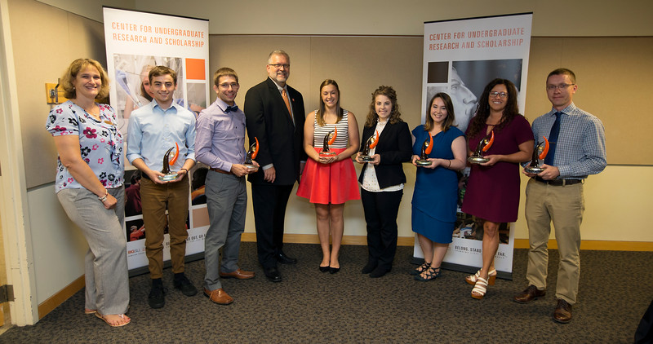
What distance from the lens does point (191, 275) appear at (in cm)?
365

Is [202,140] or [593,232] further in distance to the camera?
[593,232]

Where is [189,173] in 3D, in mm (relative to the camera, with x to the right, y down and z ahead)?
(-1358, 12, 3934)

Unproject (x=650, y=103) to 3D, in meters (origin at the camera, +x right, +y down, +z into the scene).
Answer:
(3.50, -0.74, 4.29)

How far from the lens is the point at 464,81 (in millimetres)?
3668

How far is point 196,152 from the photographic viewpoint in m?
3.03

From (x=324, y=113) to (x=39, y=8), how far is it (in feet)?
7.53

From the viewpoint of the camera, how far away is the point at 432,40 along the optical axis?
147 inches

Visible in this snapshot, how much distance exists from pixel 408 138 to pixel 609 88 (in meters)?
2.55

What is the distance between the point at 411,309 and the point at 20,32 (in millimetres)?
3420

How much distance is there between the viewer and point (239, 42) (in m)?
4.41

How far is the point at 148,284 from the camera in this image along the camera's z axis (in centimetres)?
348

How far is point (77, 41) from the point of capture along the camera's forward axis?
3.32 m

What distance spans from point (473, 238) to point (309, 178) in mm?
1678

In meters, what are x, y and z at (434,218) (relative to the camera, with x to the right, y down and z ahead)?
(0.95, 0.41, 3.49)

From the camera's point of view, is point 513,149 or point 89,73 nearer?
point 89,73

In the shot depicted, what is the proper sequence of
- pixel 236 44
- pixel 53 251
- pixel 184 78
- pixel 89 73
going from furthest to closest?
pixel 236 44, pixel 184 78, pixel 53 251, pixel 89 73

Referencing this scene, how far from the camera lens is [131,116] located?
2.90 metres

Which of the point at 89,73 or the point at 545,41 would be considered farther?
the point at 545,41

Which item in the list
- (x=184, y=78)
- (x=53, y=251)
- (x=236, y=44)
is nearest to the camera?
(x=53, y=251)

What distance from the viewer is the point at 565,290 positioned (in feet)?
9.59

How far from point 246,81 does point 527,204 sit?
3100 mm

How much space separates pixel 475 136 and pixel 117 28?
315cm
